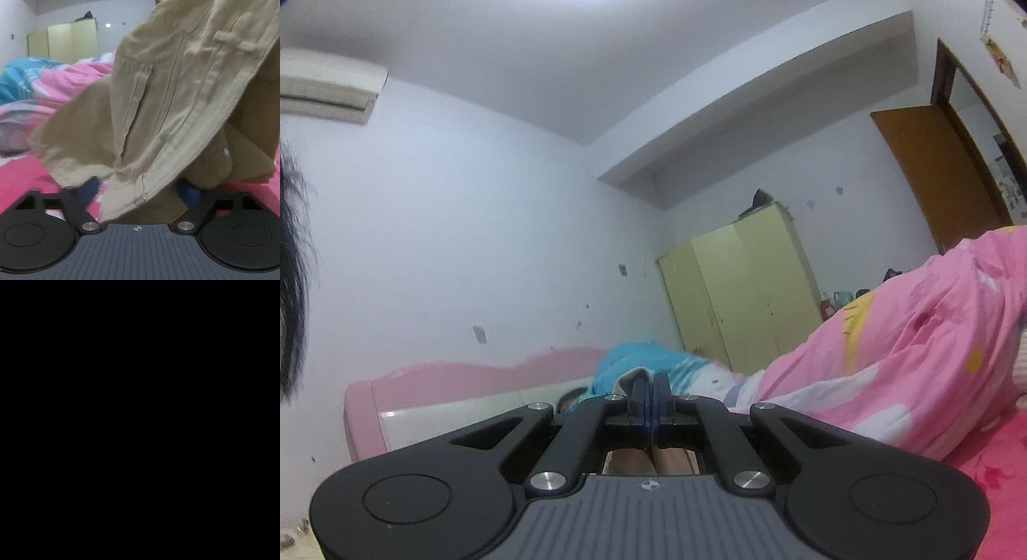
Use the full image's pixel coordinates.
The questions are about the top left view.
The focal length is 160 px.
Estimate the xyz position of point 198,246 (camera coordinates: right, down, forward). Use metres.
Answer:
(0.023, 0.041, 0.049)

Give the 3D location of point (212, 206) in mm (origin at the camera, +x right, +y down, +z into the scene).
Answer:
(39, 36, 76)

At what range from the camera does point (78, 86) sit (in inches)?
17.00

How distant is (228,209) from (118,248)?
69 mm

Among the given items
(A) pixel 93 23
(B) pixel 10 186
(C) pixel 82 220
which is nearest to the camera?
(C) pixel 82 220

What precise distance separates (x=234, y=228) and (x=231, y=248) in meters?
0.013

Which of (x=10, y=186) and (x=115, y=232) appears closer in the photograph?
(x=115, y=232)

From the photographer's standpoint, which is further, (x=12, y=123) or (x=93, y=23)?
(x=93, y=23)

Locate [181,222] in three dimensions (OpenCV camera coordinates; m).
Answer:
(0.019, 0.038, 0.066)

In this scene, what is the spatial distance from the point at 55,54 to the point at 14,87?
1.825 meters

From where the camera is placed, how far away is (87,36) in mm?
1877

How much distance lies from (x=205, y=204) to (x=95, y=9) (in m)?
3.072

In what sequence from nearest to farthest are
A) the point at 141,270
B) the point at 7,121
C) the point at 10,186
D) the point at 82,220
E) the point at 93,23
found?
the point at 141,270 < the point at 82,220 < the point at 10,186 < the point at 7,121 < the point at 93,23

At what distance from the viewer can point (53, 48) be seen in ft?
5.736

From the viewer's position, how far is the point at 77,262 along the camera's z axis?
41 millimetres

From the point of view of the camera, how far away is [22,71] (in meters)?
0.442

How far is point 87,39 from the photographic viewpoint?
1.894 metres

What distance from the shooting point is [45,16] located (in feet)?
5.911

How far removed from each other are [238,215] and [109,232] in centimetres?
6.1

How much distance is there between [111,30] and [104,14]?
34.1 cm

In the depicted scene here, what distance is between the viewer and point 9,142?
0.419 meters

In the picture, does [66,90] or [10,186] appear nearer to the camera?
[10,186]

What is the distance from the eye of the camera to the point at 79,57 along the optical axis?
1.923m
